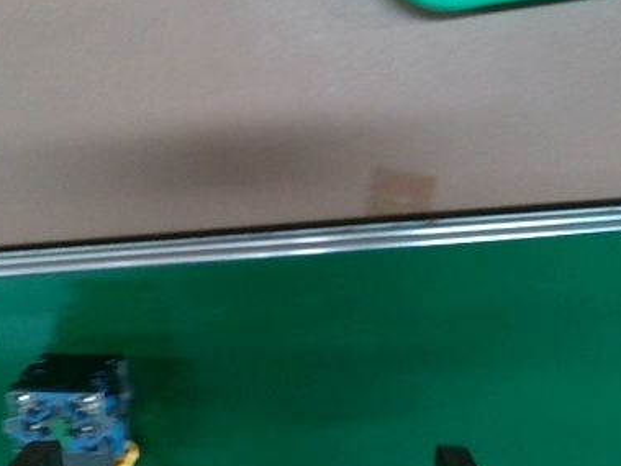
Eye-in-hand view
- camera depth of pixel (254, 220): 0.293 meters
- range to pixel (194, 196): 0.291 meters
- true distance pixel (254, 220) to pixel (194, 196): 0.030 meters
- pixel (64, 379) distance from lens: 0.226 meters
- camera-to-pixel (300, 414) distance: 0.244 meters
